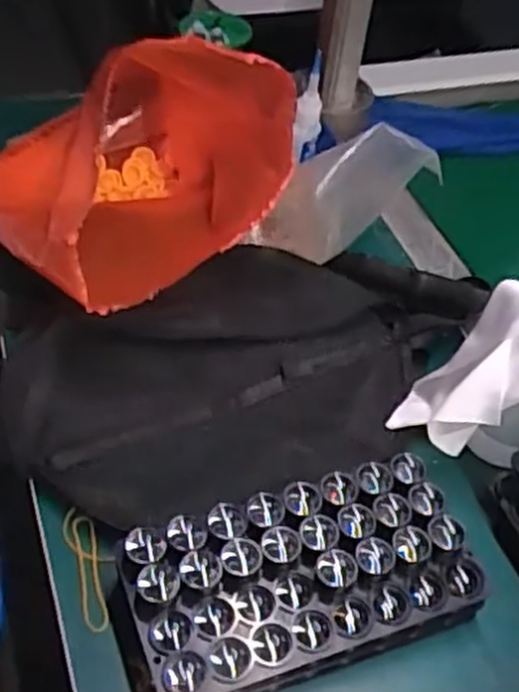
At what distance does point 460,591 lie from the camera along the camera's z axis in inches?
16.37

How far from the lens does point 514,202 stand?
35.99 inches

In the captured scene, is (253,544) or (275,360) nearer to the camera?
(253,544)

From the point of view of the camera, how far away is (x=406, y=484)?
1.465 ft

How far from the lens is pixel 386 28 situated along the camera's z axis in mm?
1291

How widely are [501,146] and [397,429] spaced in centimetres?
41.8

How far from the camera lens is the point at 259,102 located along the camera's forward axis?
21.29 inches

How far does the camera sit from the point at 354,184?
1.898ft

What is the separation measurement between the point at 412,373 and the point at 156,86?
0.32 meters

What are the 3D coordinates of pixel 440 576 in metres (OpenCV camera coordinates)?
(0.104, 0.131, 0.423)

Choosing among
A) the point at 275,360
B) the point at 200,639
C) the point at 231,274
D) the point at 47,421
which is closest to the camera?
the point at 200,639

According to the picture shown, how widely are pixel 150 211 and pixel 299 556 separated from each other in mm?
296

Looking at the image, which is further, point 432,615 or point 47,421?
point 47,421

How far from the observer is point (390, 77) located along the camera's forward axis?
893 millimetres

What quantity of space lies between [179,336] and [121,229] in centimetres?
9.1

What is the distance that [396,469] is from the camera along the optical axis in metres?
0.45

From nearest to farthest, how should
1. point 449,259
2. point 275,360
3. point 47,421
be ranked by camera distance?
point 47,421 < point 275,360 < point 449,259

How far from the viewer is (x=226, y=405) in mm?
520

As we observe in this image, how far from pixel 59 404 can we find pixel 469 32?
3.654 feet

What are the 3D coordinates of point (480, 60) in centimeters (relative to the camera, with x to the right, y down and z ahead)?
(25.6, -32.8, 92.1)

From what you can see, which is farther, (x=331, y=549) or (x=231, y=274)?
(x=231, y=274)

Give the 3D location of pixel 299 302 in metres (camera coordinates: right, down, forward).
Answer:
(0.030, -0.032, 0.581)

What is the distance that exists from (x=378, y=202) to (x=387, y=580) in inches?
11.85
